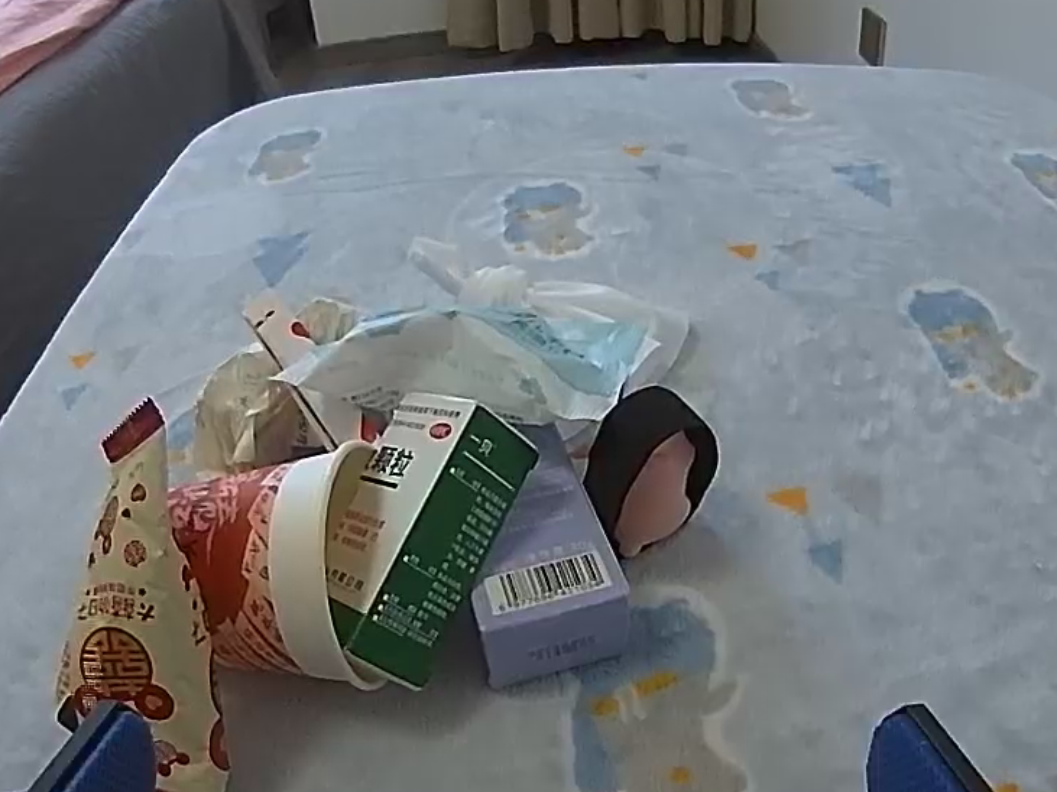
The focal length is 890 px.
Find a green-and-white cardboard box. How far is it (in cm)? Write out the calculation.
Position in the image: (412, 534)
Opposite edges: (352, 657), (475, 405)
Span in the image = √((475 - 352)² + (657 - 405)²) = 280 px
Actual span ≈ 7.6 cm
Depth = focal length · actual span / span in the image = 890 · 7.6 / 280 = 24.2 cm
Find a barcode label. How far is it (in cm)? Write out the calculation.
Position in the image: (573, 574)
Opposite edges: (488, 596), (601, 567)
Span in the image = √((601 - 488)² + (596 - 567)²) = 117 px
Actual span ≈ 3.4 cm
Depth = focal length · actual span / span in the image = 890 · 3.4 / 117 = 25.9 cm
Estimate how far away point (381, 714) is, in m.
0.260
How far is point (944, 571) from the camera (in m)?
0.279
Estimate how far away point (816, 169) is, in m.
0.497
